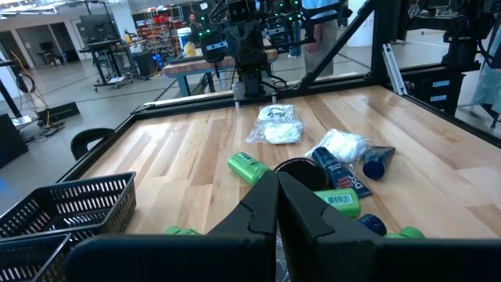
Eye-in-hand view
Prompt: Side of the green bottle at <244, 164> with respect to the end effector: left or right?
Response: Easy: left.

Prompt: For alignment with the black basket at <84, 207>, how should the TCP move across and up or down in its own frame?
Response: Translate 27.0 centimetres to the left and 17.0 centimetres down.

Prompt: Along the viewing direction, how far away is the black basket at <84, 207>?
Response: About 38.8 centimetres from the camera.

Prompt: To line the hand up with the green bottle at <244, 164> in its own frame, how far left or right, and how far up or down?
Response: The sideways and vertical offset from the gripper's axis to the green bottle at <244, 164> is 2.3 centimetres to the left and 11.5 centimetres down.

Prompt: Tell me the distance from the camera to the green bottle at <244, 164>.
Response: Roughly 40.5 centimetres.

